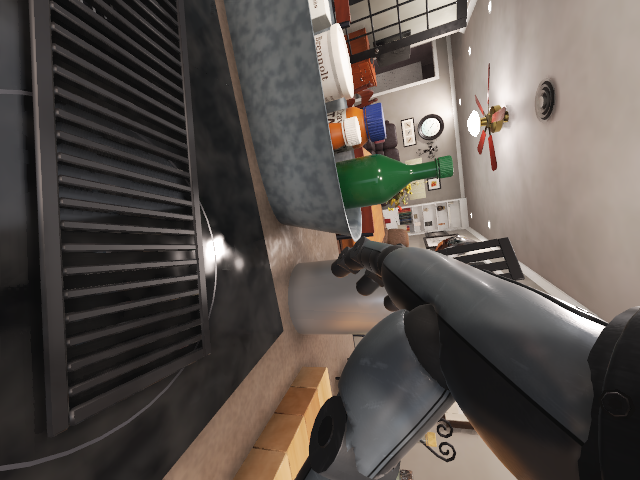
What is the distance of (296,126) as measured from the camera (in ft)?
1.12

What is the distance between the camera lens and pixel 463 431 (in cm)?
147.1

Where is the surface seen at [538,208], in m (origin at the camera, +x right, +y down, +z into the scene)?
(2.355, -0.340, 2.949)

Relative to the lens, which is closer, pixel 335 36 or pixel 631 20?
pixel 335 36

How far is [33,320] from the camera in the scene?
13.6 centimetres

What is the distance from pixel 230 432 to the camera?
10.47 inches

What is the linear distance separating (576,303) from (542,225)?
86.7cm

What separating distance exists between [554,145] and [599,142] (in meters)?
0.62

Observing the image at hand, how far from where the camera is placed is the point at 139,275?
7.48 inches

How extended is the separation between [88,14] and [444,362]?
0.880 feet

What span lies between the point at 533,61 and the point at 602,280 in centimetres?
214.1

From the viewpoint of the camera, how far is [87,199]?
0.541ft

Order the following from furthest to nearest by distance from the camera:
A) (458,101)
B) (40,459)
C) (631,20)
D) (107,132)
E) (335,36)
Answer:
1. (458,101)
2. (631,20)
3. (335,36)
4. (107,132)
5. (40,459)

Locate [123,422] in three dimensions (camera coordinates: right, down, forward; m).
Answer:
(-0.122, 0.113, 0.169)

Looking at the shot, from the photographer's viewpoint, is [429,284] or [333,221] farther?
[333,221]

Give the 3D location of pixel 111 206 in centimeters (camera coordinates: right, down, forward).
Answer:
(-13.0, -2.1, 17.1)

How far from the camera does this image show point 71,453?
0.14m

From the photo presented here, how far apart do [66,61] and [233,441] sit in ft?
1.07

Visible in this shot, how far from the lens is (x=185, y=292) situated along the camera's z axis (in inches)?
8.55

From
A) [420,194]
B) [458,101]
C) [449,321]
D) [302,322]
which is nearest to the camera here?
[449,321]

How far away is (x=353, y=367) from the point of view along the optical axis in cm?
8.7

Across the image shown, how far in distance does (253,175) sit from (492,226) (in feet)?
17.37
